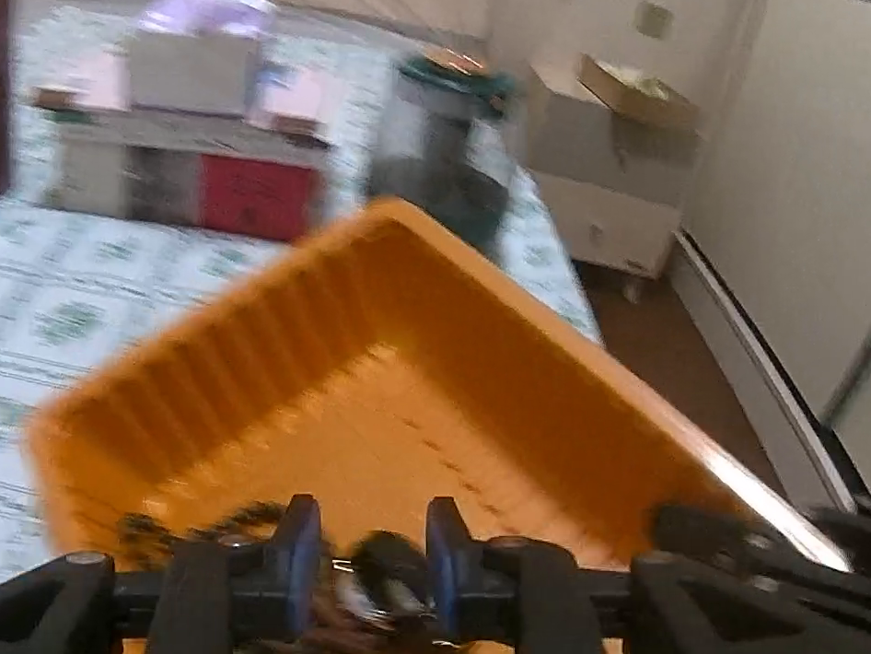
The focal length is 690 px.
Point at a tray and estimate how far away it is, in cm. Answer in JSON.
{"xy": [377, 373], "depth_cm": 33.3}
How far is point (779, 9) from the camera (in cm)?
135.1
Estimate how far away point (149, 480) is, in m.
0.306
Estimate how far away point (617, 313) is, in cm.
162.3
